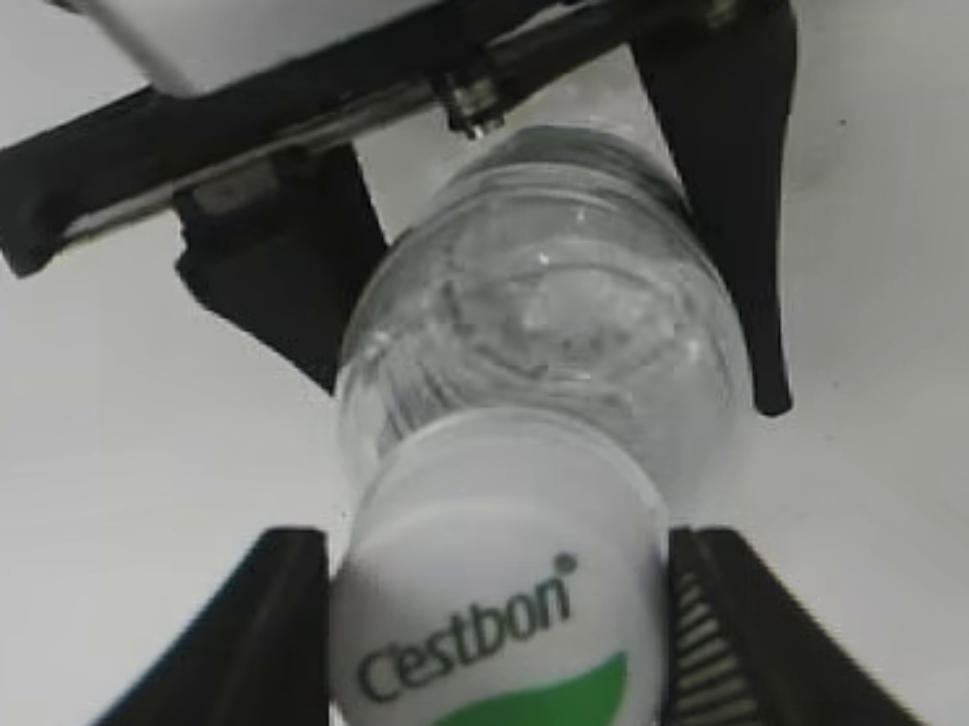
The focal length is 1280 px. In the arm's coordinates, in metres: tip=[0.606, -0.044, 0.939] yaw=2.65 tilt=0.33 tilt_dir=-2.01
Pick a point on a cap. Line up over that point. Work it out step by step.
Cap: at (500, 651)
Going straight down, the gripper lands at: (500, 629)
Error right in the picture ≈ 0.000 m
Error up in the picture ≈ 0.004 m
Picture right, in the arm's axes = (cos(yaw), sin(yaw)) = (cos(2.65), sin(2.65)) = (-0.882, 0.472)
Picture up, in the arm's axes = (-sin(yaw), cos(yaw)) = (-0.472, -0.882)
Move = error right * picture right + error up * picture up = 0.000 * (-0.882, 0.472) + 0.004 * (-0.472, -0.882) = (-0.002, -0.004) m
New position = tip + move = (0.606, -0.044) + (-0.002, -0.004) = (0.604, -0.048) m
Length of the move = sqrt((-0.002)^2 + (-0.004)^2) = 0.004 m
Already lined up (within 0.02 m)? 0.004 < 0.02, so yes
